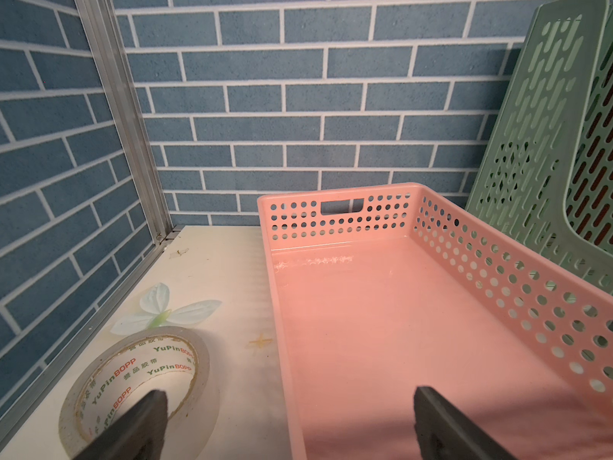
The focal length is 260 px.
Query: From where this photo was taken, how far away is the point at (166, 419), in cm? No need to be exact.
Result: 9 cm
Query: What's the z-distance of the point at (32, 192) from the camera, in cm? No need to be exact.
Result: 27 cm
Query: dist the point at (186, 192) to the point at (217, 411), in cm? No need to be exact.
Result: 37 cm
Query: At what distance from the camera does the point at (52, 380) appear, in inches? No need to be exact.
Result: 10 in
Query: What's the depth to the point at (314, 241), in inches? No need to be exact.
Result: 15 in
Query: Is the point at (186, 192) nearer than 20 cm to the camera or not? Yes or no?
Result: no
